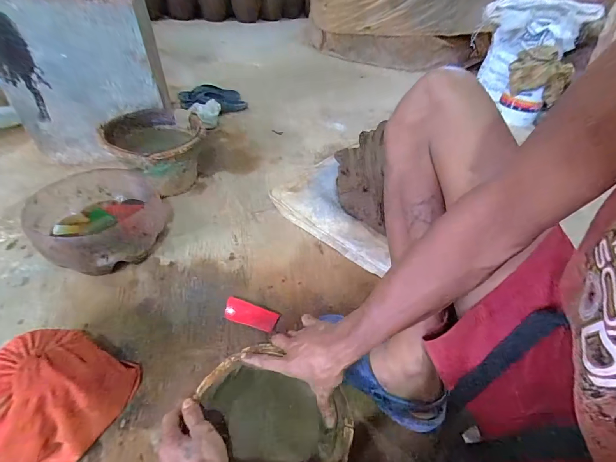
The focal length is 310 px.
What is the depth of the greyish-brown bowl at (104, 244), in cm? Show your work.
Edges: (20, 221), (169, 221)
Physical size ≈ 33.3 cm
Size in the image = 169 - 20 = 149 px
Distance from the camera = focal length * physical size / size in the image = 310 * 33.3 / 149 = 69.3 cm
